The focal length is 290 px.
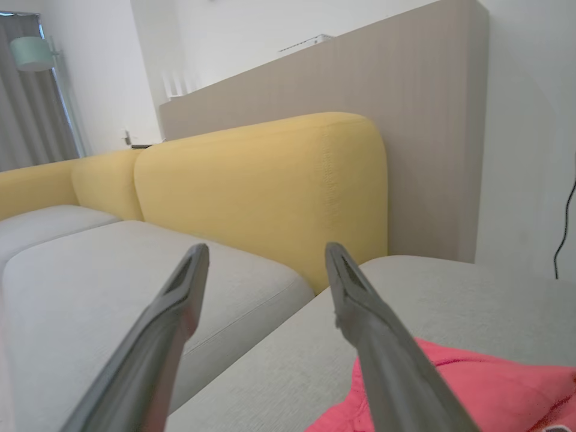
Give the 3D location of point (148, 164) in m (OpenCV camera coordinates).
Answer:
(-0.613, -0.227, 1.258)

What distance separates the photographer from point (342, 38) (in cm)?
87.1

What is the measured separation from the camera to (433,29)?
725 millimetres

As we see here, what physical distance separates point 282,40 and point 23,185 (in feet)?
6.834

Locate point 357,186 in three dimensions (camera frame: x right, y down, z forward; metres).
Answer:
(0.170, -0.072, 0.735)

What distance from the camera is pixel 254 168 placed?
0.797 m

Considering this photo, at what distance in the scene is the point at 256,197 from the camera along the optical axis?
2.666ft

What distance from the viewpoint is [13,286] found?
2.494 feet

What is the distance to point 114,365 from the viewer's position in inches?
2.26

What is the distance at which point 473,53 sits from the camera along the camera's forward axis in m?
0.727

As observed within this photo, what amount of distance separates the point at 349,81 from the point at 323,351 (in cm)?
78.7

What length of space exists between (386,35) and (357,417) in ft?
2.856

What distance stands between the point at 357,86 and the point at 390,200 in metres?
0.346

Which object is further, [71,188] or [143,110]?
[71,188]

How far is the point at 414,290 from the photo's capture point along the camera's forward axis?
1.600ft

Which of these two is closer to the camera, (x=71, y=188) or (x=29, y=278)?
(x=29, y=278)

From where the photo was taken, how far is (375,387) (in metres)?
0.067

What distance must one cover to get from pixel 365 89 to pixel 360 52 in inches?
3.95

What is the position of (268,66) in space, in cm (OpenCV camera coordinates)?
(-7.1, -53.8, 107.2)

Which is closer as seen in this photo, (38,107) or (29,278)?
(29,278)

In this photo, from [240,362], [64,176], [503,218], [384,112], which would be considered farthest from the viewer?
[64,176]

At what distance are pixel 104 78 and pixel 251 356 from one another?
231.5 cm

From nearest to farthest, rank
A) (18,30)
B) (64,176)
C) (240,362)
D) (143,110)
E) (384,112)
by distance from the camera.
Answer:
(240,362) → (384,112) → (143,110) → (64,176) → (18,30)
